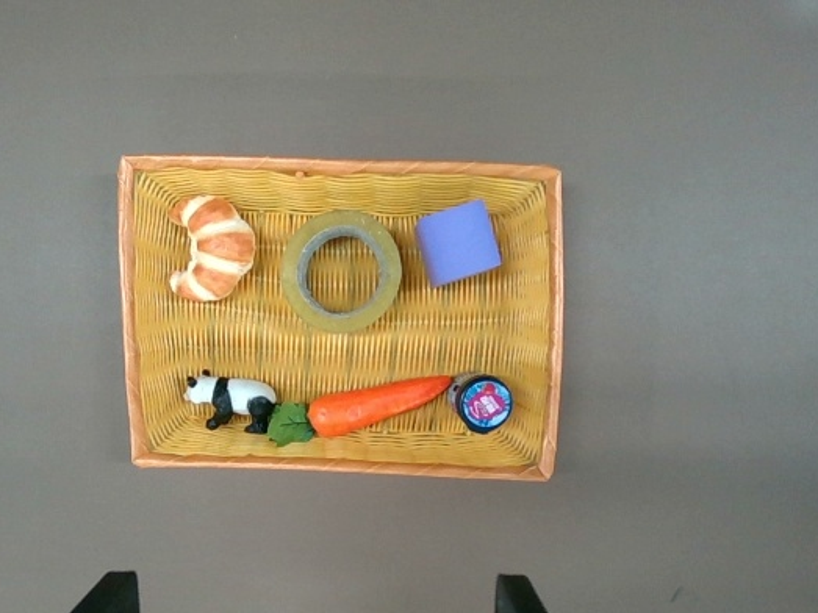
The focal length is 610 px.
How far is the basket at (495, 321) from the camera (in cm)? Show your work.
Real size ≈ 39.7 cm
Opposite edges: (125, 310), (561, 323)
Apparent size = √((561 - 125)² + (323 - 310)²) = 436 px
Distance = focal length · real size / apparent size = 610 · 39.7 / 436 = 55.5 cm
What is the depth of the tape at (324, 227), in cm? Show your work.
Real size ≈ 11.0 cm
Opposite edges: (341, 211), (341, 332)
Apparent size = 332 - 211 = 121 px
Distance = focal length · real size / apparent size = 610 · 11.0 / 121 = 55.5 cm
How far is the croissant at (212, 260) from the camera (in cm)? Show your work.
Real size ≈ 9.5 cm
Opposite edges: (211, 196), (213, 299)
Apparent size = √((213 - 211)² + (299 - 196)²) = 103 px
Distance = focal length · real size / apparent size = 610 · 9.5 / 103 = 56.3 cm
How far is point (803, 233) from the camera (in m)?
0.596
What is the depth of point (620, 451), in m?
0.622
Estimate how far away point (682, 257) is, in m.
0.601
